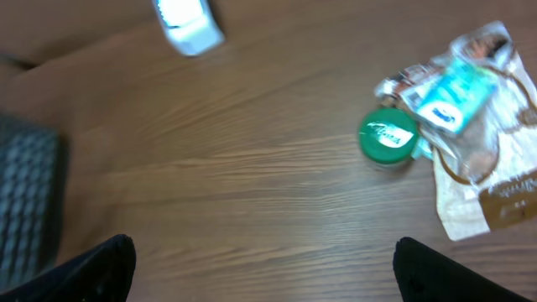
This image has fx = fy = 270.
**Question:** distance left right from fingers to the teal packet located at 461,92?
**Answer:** Right: 20.8 cm

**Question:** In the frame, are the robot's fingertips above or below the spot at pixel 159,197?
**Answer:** Below

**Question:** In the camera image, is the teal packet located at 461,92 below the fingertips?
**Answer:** No

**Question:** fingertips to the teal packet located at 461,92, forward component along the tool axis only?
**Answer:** 21.8 cm

